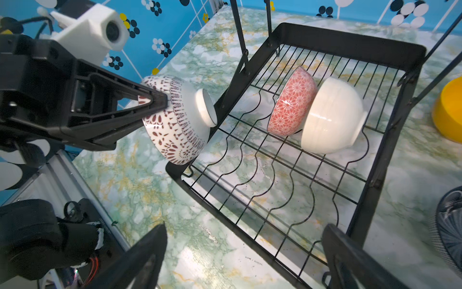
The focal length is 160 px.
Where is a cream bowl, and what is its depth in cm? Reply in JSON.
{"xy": [337, 113], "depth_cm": 21.4}
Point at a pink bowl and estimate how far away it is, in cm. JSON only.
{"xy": [297, 95], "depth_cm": 23.7}
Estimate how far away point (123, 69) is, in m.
0.49
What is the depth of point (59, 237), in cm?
24.8
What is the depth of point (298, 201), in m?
0.27
